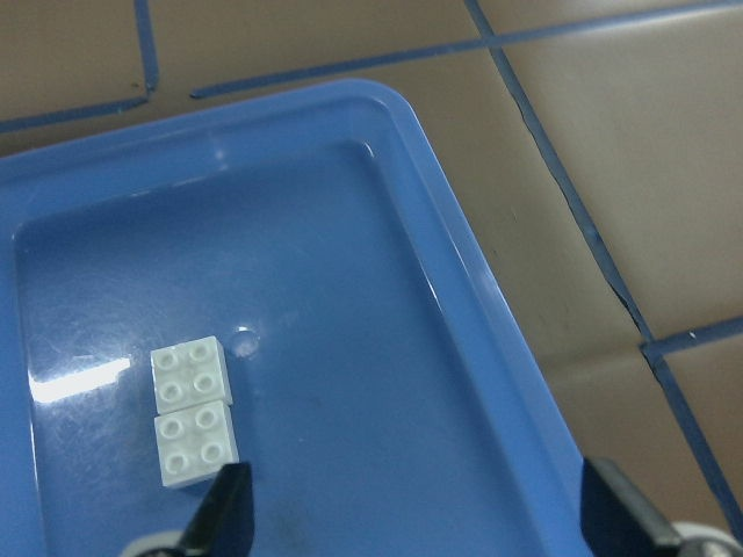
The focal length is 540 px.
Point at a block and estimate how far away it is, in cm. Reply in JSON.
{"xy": [194, 435], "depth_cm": 24.8}
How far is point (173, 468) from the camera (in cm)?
24.1
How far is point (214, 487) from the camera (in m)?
0.131
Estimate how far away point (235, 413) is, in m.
0.273
